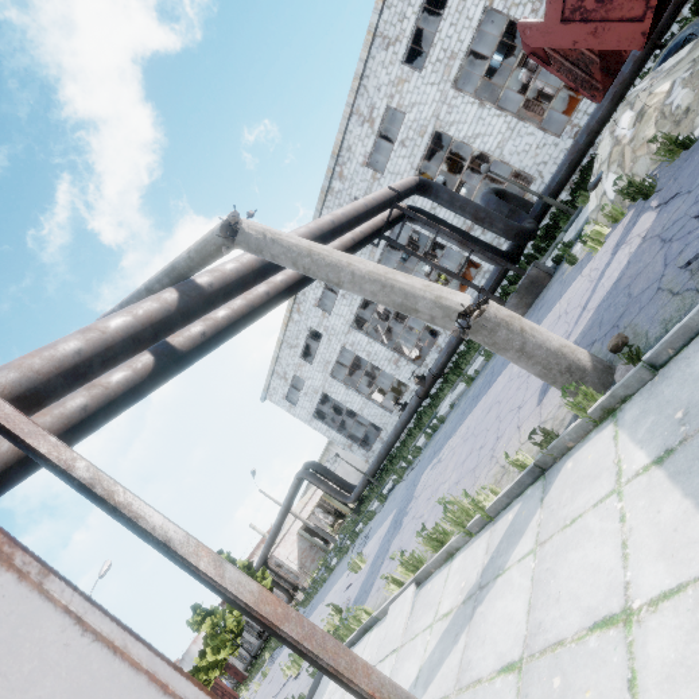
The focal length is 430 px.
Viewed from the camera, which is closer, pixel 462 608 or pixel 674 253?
pixel 462 608

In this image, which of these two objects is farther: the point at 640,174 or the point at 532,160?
the point at 532,160

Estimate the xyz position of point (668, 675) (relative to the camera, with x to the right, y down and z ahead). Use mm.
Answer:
(1438, 1474, 1881)

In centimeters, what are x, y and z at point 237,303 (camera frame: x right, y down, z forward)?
(-205, -81, 791)

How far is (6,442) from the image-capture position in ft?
15.2

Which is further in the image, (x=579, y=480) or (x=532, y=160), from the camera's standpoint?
(x=532, y=160)

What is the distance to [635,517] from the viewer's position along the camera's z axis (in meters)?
2.75

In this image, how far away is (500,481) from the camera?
568 centimetres

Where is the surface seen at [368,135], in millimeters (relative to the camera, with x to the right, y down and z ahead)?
(894, -10477, 22001)

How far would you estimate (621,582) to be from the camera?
250 cm

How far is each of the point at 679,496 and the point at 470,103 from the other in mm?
20866

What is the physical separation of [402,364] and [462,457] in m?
18.4

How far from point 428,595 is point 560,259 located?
9.36 metres

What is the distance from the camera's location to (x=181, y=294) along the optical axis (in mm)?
6049

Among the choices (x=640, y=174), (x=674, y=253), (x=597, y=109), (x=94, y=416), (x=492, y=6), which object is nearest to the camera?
(x=674, y=253)

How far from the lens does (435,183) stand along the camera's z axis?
14835mm

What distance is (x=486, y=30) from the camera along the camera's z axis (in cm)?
3319

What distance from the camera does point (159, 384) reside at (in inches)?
248

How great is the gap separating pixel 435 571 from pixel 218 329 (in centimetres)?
510

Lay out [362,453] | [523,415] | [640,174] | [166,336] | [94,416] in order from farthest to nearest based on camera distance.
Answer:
[362,453] > [640,174] > [523,415] > [166,336] > [94,416]

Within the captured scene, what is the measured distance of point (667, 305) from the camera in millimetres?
4189

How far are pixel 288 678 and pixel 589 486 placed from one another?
1501 cm

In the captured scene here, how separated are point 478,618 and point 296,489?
93.6 feet
